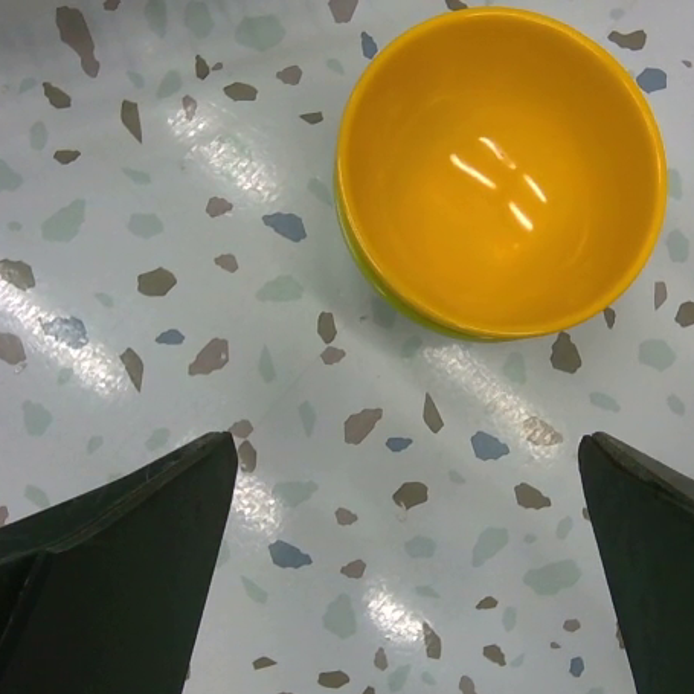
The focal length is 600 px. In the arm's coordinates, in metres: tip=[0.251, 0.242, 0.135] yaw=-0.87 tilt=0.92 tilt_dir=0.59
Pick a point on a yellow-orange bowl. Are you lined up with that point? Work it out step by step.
Yellow-orange bowl: pixel (501, 171)
Spot straight below the gripper: (370, 425)
Gap right in the image ≈ 0.049 m
Gap up in the image ≈ 0.104 m
Image right, in the arm's axes = (cos(yaw), sin(yaw)) = (cos(-0.87), sin(-0.87)) = (0.645, -0.764)
Image up, in the arm's axes = (-sin(yaw), cos(yaw)) = (0.764, 0.645)
Move = gap right × image right + gap up × image up = 0.049 × (0.645, -0.764) + 0.104 × (0.764, 0.645) = (0.111, 0.030) m
Goal = tip + move = (0.251, 0.242) + (0.111, 0.030) = (0.362, 0.272) m
Distance to move = √(0.111² + 0.030²) = 0.115 m
Lined up (within 0.02 m)? 0.115 ≥ 0.02, so no
